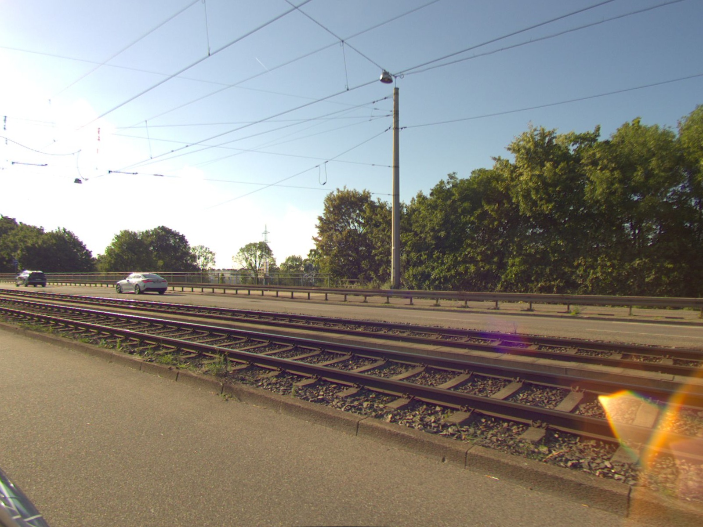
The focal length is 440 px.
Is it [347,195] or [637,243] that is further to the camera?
[347,195]

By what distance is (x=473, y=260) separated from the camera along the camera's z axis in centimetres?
2518

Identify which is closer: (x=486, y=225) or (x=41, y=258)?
(x=486, y=225)

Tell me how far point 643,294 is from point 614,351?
13240mm

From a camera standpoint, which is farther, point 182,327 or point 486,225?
point 486,225

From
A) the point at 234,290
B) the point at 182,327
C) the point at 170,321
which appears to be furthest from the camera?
the point at 234,290

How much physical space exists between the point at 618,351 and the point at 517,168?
61.0ft

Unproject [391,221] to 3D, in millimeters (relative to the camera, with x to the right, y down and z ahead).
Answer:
(2374, -2394, 25973)

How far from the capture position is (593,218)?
20.4 meters

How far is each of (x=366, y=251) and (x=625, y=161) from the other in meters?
15.3

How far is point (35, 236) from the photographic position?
78.4 metres

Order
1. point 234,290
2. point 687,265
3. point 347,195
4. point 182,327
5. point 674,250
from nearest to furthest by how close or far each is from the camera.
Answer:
point 182,327
point 687,265
point 674,250
point 234,290
point 347,195

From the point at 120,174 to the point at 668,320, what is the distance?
22.0m

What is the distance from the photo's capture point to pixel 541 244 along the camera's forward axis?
68.7ft

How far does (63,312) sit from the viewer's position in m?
15.1

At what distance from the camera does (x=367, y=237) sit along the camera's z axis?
102ft

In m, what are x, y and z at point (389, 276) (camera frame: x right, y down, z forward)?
(2.46, 0.85, 28.74)

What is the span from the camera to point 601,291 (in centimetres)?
1907

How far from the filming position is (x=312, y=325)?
11769 mm

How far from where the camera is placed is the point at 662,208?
61.4ft

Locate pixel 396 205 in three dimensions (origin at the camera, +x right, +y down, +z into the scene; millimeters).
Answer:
(2690, -3322, 26007)

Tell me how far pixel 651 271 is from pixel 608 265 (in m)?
1.54

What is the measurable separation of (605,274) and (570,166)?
5729mm
